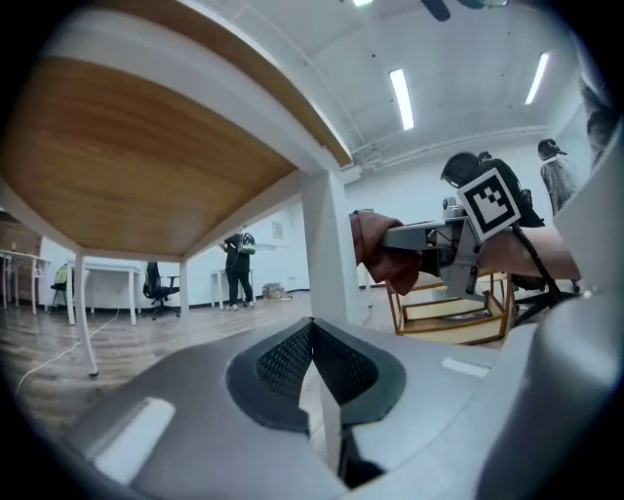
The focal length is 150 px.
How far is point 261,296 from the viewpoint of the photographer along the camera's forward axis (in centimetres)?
365.1

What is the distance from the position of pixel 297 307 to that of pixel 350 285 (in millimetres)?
2401

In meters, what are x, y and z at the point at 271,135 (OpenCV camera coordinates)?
(-0.038, -0.106, 0.118)

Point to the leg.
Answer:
(327, 253)

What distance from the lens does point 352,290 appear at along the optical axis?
0.168m

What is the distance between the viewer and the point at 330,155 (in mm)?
199

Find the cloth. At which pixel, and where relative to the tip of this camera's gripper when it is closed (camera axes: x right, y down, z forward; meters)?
(375, 255), offset (0.092, -0.040, 0.106)

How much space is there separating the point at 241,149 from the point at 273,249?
424.6cm

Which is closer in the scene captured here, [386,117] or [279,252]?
[386,117]

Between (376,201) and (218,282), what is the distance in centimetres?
396.8

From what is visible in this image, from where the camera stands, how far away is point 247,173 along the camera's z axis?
0.744 ft

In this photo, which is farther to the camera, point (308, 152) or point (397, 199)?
point (397, 199)

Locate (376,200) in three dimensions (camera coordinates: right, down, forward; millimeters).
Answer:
(1664, -1171, 3463)

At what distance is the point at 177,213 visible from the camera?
0.985ft

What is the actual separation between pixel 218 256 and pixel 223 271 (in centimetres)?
67.0

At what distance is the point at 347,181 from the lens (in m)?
3.692

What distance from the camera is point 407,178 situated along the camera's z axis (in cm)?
303.4

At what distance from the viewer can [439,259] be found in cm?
18.3
